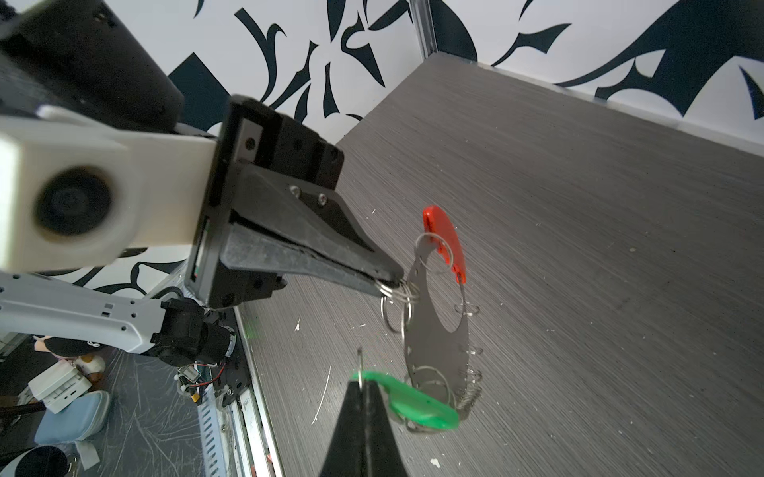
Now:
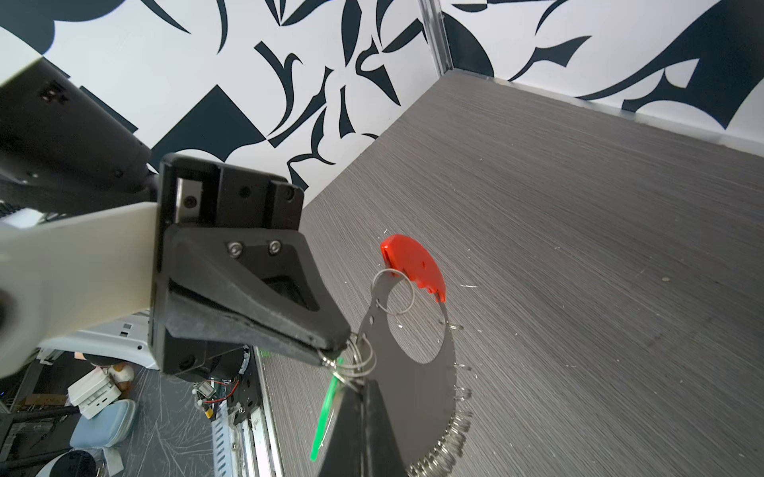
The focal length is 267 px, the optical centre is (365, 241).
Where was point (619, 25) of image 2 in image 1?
[597, 14]
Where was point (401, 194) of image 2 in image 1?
[389, 175]
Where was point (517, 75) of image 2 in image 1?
[500, 60]
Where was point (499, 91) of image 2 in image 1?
[482, 75]
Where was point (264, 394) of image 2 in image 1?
[253, 376]
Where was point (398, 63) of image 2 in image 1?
[383, 42]
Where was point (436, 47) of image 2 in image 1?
[421, 28]
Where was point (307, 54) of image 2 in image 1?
[291, 26]
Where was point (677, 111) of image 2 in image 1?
[644, 99]
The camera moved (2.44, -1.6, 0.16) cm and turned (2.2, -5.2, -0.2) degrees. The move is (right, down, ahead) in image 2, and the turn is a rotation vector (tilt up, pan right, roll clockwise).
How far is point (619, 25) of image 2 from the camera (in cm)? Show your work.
Same point in image 1: (597, 14)
Lens distortion: small, but non-square pixels can throw off triangulation
Depth by eye ≈ 36.9 cm
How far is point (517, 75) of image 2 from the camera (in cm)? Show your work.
Same point in image 1: (500, 60)
Lens distortion: small, but non-square pixels can throw off triangulation
Depth by eye ≈ 55.4 cm
